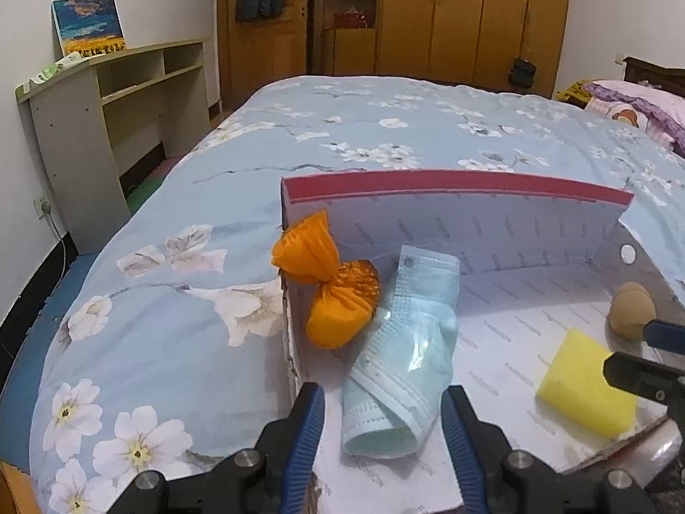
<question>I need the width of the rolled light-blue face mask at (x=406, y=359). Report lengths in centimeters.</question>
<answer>Something like 5.3 cm.</answer>
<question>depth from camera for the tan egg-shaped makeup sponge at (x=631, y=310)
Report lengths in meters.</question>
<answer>0.207 m from the camera.</answer>
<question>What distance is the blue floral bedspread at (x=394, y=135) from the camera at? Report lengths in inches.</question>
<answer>It's roughly 19.8 in from the lens.</answer>
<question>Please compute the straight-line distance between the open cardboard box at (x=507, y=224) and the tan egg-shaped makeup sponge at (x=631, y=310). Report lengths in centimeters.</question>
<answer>~11.7 cm</answer>
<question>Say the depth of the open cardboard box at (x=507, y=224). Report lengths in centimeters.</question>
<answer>That's 23.2 cm.</answer>
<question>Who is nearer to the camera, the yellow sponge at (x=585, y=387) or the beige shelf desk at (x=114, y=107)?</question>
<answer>That's the yellow sponge.</answer>
